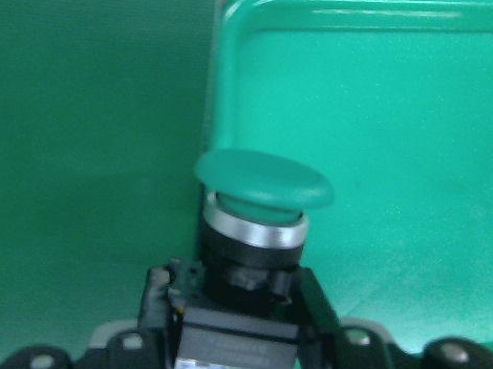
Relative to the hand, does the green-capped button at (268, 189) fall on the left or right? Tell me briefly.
Right, that's it.
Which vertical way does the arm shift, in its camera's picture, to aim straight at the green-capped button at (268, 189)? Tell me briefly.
It's up.
